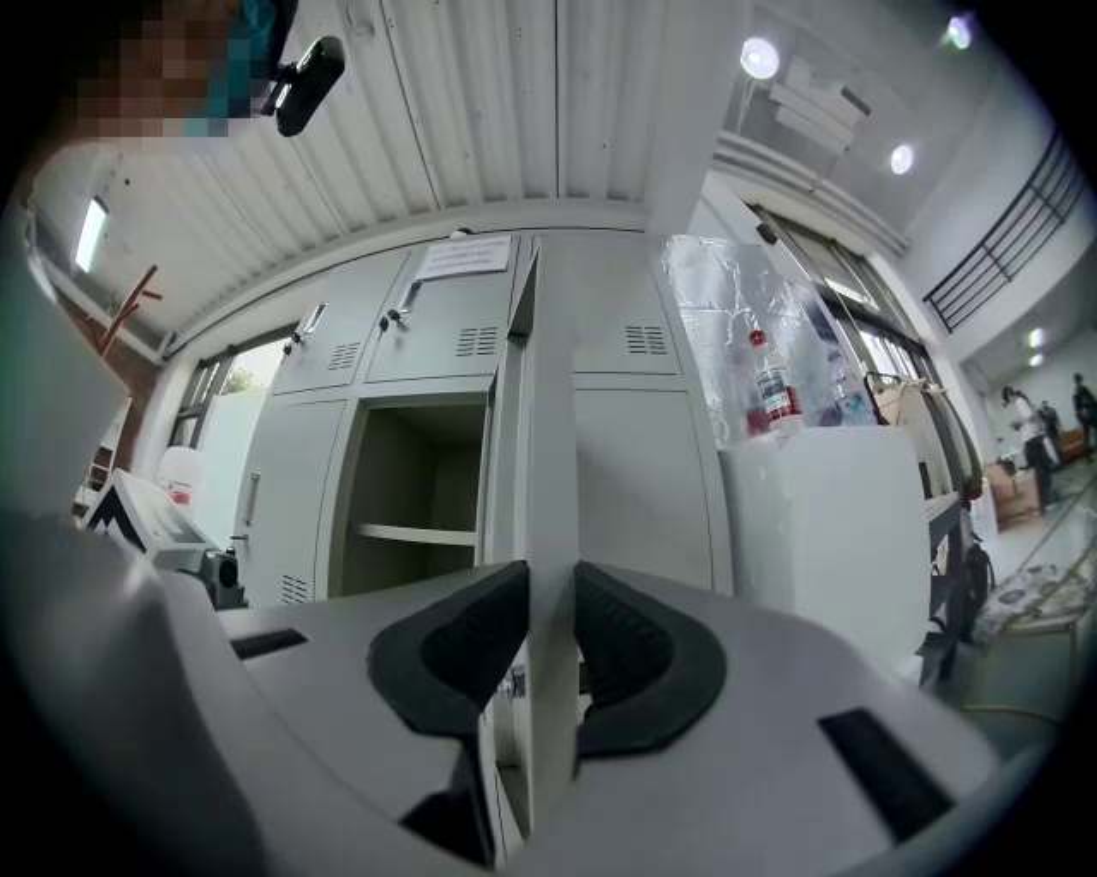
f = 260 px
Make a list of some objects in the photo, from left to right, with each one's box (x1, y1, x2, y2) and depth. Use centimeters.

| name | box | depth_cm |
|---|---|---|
| white cabinet | [273, 250, 408, 394] | 45.2 |
| white cabinet | [365, 235, 521, 382] | 43.6 |
| white paper sign | [415, 235, 511, 281] | 51.7 |
| white cabinet | [547, 235, 679, 375] | 42.9 |
| white cabinet | [576, 391, 713, 589] | 32.2 |
| clear plastic bottle | [749, 331, 802, 432] | 35.2 |

